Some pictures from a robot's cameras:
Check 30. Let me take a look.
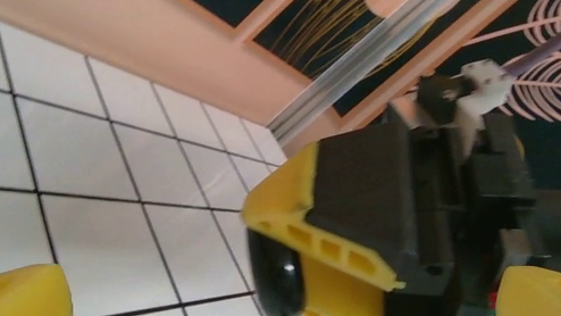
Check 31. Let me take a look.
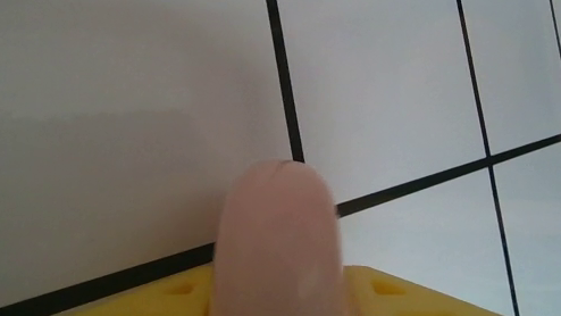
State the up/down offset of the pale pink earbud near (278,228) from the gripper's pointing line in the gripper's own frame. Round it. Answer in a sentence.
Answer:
In the gripper frame, the vertical correction needed to align with the pale pink earbud near (278,228) is 0.02 m up.
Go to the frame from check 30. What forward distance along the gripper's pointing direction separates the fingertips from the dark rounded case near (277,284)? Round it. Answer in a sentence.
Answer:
The approach-axis offset between the TCP and the dark rounded case near (277,284) is 0.06 m.
